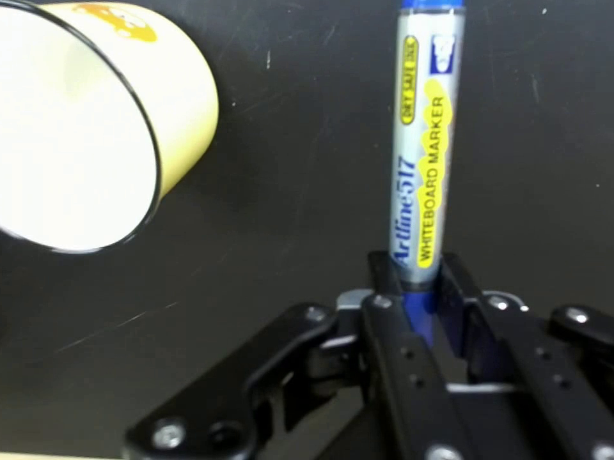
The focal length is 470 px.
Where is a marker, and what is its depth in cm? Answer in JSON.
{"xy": [416, 251], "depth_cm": 15.1}
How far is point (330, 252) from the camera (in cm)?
28.2
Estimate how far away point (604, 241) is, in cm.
25.8
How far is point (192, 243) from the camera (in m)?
0.291
